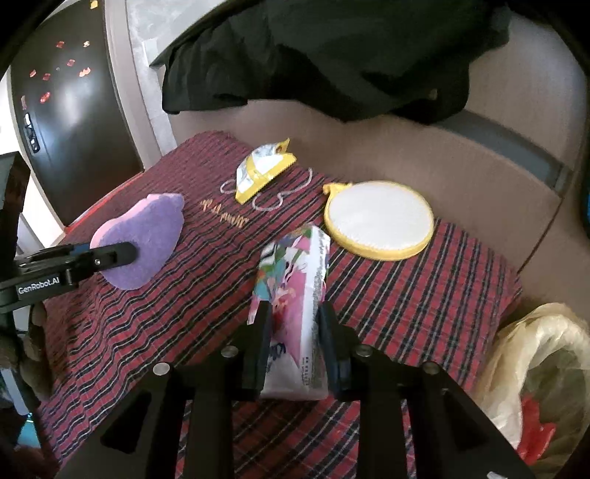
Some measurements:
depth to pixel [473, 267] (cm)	16
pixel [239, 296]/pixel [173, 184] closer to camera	pixel [239, 296]
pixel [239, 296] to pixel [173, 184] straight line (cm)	26
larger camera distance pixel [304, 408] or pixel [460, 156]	pixel [460, 156]
